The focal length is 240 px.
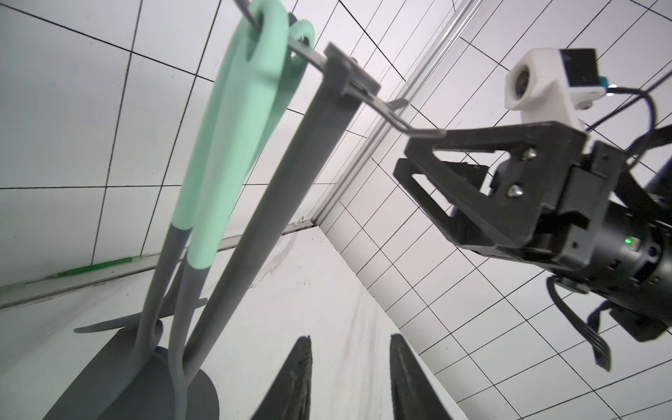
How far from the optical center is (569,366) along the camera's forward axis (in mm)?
481

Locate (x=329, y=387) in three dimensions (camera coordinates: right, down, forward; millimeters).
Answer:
(-32, 294, 418)

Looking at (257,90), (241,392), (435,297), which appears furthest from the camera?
(435,297)

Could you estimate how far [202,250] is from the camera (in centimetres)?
10.3

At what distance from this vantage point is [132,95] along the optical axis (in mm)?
248

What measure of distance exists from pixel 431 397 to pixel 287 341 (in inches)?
16.70

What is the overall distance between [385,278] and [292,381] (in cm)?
62.6

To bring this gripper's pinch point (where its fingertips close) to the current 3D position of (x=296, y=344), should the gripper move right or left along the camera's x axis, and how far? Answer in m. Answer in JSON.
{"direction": "left", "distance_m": 0.019}

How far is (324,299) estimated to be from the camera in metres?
0.552

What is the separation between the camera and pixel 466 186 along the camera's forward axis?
138 mm

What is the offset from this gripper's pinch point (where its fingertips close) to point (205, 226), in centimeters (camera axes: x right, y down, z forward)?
(-5.8, -4.4, 0.1)

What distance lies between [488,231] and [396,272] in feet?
1.768

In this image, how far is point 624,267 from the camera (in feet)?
0.457

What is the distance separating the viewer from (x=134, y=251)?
384mm

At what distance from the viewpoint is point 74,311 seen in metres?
0.287

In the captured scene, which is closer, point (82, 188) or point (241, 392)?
point (82, 188)

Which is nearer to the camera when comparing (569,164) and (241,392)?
(569,164)

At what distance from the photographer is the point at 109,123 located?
25.2cm

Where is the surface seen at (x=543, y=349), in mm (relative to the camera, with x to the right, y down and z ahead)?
(414, 276, 501)

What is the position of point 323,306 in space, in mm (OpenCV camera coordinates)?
(-54, 203, 537)

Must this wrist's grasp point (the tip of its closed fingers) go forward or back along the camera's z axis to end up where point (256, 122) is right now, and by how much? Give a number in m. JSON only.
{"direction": "back", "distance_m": 0.018}

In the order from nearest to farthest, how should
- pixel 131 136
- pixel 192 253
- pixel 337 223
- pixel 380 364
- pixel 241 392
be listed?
pixel 192 253 < pixel 131 136 < pixel 241 392 < pixel 380 364 < pixel 337 223

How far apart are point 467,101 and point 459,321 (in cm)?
48.6

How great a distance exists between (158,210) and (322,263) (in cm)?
37.8

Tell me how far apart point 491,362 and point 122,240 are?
76.5cm

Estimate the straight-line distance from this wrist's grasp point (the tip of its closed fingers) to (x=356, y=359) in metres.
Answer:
0.465

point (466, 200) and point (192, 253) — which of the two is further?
point (466, 200)
